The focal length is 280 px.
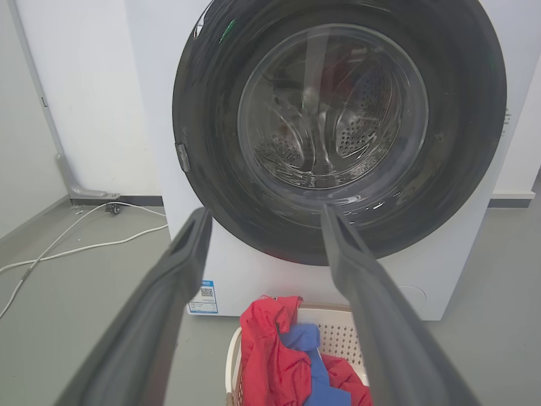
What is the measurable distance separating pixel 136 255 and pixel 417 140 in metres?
0.916

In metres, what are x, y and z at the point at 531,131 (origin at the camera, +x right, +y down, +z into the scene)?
(0.993, -0.271, 0.975)

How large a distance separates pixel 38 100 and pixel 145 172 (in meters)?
0.461

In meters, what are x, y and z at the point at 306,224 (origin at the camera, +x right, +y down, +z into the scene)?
(0.065, 0.039, 0.508)

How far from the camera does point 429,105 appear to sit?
40.9cm

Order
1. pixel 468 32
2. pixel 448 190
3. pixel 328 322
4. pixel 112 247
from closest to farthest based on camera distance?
pixel 468 32, pixel 448 190, pixel 328 322, pixel 112 247

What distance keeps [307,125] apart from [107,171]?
1.029 m

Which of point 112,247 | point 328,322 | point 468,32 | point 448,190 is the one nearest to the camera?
point 468,32

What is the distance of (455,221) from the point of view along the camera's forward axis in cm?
51.0

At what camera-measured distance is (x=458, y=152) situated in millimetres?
413

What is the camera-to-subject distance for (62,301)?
2.586ft

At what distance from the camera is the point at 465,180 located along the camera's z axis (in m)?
0.424

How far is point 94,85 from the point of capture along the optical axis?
1008mm

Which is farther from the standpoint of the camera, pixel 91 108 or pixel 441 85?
pixel 91 108

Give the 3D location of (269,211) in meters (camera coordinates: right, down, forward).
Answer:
(-0.002, 0.015, 0.505)

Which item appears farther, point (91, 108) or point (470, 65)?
point (91, 108)

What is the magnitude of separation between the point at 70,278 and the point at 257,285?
64.7 cm

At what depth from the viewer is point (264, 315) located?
51.8cm

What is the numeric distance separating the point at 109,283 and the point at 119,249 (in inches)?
6.86

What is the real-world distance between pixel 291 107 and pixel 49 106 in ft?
3.596

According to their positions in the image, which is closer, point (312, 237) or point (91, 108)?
point (312, 237)

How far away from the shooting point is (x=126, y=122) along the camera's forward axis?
42.11 inches

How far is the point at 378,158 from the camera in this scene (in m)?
0.512
